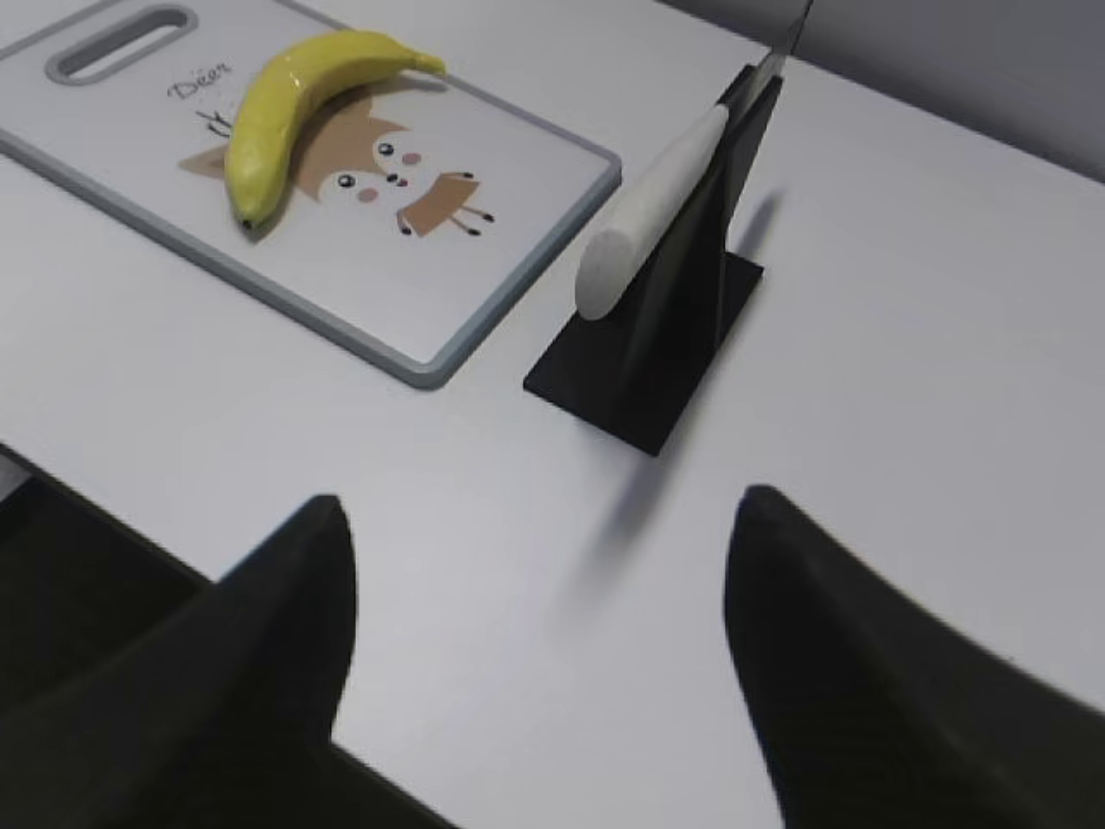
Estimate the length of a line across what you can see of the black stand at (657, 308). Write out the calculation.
Physical size ~ 17.3 cm
Edges: (589, 421), (762, 136)
Size in pixels = sqrt((762 - 589)**2 + (421 - 136)**2) = 333 px
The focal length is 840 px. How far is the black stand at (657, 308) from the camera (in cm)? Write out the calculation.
Depth = focal length * physical size / size in pixels = 840 * 17.3 / 333 = 43.6 cm
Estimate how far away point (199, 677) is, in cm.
7.5
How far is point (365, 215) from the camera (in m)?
0.482
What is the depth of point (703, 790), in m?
0.325
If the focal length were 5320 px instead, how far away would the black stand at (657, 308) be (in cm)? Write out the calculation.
Depth = focal length * physical size / size in pixels = 5320 * 17.3 / 333 = 276.4 cm
